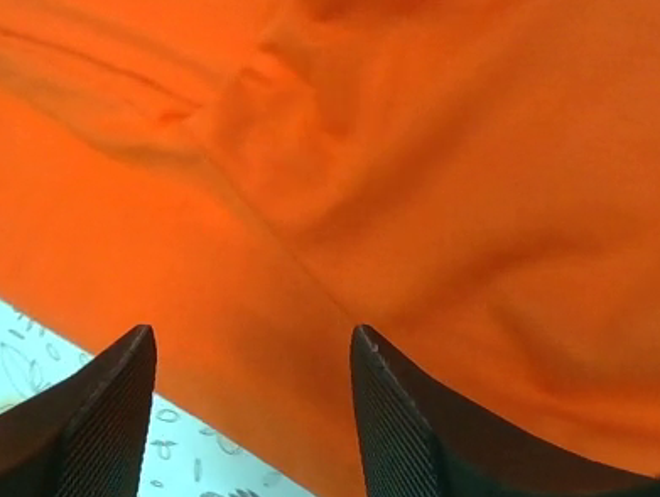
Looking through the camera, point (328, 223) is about 7.5 inches away.
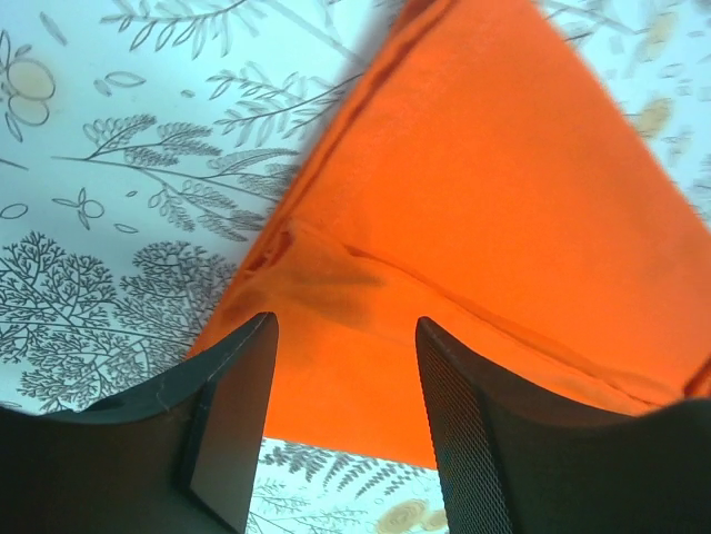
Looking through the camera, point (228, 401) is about 3.6 inches away.
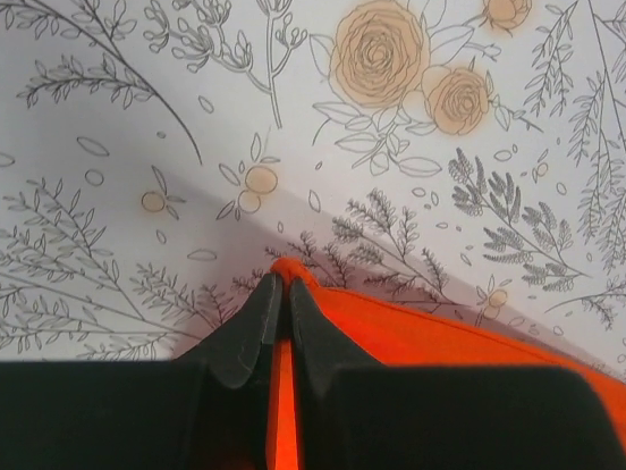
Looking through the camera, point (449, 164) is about 7.7 inches away.
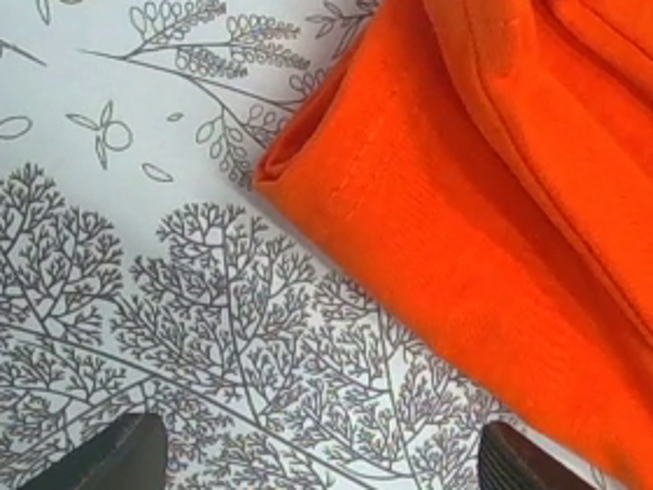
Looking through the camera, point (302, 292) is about 7.9 inches away.
